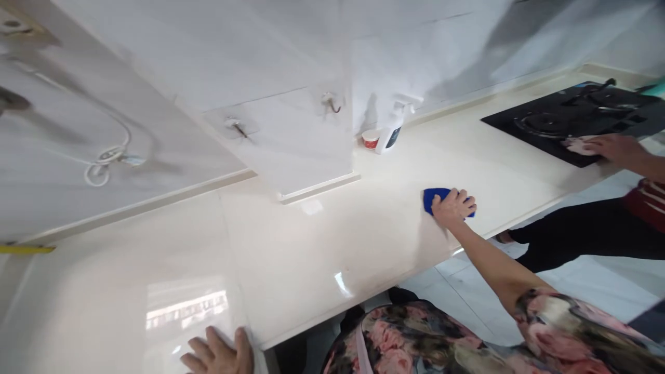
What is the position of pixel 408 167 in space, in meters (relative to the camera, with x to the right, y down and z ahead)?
(0.262, -0.098, 0.630)

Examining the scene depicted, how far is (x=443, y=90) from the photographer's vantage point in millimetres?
637

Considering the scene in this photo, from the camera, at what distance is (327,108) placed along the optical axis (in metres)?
0.298

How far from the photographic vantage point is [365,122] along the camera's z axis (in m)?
0.621

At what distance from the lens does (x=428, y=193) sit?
0.548m

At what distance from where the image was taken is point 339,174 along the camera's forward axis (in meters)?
0.559

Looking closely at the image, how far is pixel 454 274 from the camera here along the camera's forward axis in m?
1.090

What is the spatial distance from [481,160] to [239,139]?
78.1 cm

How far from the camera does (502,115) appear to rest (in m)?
0.751

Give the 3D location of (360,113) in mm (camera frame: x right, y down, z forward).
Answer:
(79, -329, 573)

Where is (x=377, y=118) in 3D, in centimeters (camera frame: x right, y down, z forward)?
(14.4, -33.1, 62.1)

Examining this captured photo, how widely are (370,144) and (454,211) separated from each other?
0.409 meters

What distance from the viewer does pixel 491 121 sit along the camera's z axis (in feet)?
2.465

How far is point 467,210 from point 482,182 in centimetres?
18.3

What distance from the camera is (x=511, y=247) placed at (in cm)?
115.1
